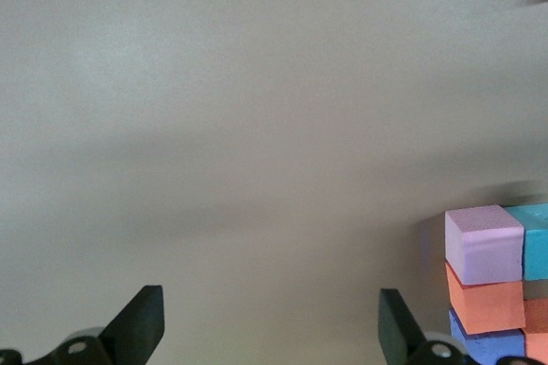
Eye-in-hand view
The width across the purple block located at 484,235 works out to 79 mm.
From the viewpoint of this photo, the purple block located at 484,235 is 372 mm away.
